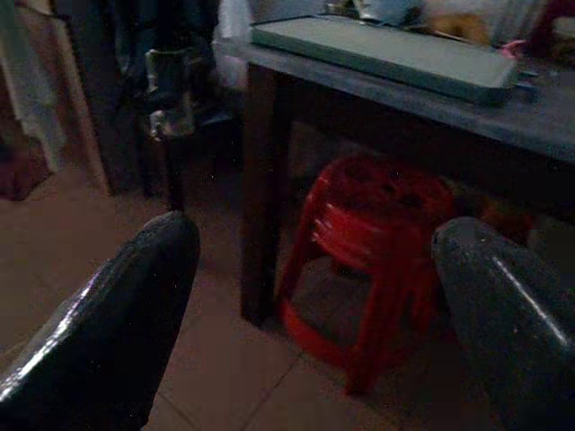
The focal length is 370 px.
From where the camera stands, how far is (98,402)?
0.198 ft

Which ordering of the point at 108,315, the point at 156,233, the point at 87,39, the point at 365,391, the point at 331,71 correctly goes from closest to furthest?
1. the point at 108,315
2. the point at 156,233
3. the point at 331,71
4. the point at 365,391
5. the point at 87,39

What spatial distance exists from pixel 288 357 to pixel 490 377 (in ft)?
2.673

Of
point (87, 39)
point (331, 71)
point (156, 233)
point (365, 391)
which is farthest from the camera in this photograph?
point (87, 39)

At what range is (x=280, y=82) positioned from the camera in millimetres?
521

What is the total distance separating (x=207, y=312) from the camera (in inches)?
35.15

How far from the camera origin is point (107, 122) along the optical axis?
1047 millimetres

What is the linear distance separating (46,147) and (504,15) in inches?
48.23

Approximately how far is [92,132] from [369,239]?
869mm

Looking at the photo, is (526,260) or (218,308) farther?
(218,308)

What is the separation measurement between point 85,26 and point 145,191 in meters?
0.475

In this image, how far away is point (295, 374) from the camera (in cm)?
80.7

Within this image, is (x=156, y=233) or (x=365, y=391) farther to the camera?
(x=365, y=391)

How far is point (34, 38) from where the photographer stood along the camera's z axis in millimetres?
996

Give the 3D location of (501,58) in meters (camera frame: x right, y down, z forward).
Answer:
(0.302, -0.218, 0.517)

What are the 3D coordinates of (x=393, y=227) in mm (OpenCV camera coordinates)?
(166, 25, 581)

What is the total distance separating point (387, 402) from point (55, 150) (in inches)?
45.78

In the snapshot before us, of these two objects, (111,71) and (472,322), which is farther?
(111,71)

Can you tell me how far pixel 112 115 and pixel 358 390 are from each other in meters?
0.972

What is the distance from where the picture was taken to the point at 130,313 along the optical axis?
2.53 inches

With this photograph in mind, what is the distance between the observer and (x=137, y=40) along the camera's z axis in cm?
87.5

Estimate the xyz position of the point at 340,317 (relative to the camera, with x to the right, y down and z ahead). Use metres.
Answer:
(0.128, 0.265, 0.914)

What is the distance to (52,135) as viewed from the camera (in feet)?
3.608
